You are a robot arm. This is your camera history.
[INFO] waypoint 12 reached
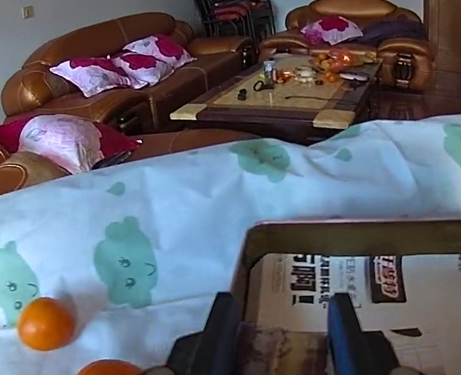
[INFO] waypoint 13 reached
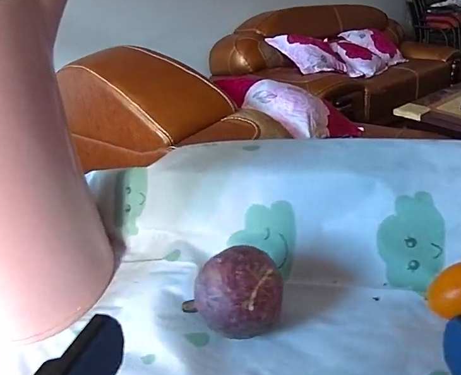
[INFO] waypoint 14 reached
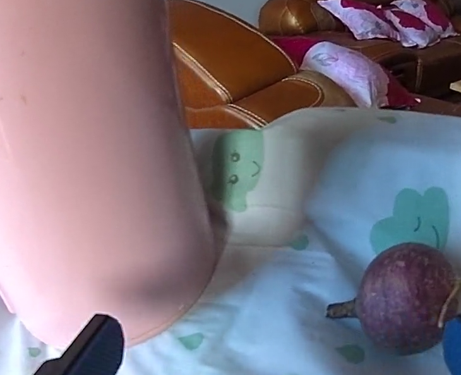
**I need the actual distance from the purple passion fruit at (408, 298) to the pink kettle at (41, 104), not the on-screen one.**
about 0.5 ft

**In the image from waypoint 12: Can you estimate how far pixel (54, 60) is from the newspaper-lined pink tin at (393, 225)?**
about 8.6 ft

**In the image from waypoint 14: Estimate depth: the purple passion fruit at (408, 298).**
about 0.4 ft

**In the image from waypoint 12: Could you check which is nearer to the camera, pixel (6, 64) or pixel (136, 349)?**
pixel (136, 349)

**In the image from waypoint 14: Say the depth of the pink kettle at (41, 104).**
about 0.4 ft

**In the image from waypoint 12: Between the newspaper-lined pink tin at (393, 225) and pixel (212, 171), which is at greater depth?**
pixel (212, 171)

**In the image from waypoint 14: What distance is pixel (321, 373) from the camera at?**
about 0.5 ft

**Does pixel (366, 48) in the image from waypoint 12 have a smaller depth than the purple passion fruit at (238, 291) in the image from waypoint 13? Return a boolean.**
false

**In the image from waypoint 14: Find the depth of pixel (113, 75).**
about 0.4 ft

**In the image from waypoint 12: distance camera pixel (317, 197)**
about 0.9 ft

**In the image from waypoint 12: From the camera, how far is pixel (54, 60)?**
about 7.6 ft

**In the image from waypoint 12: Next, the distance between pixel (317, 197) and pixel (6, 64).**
about 8.8 ft

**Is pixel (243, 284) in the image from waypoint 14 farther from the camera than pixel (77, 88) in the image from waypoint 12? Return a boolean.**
false

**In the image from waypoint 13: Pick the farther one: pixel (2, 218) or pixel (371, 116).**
pixel (371, 116)

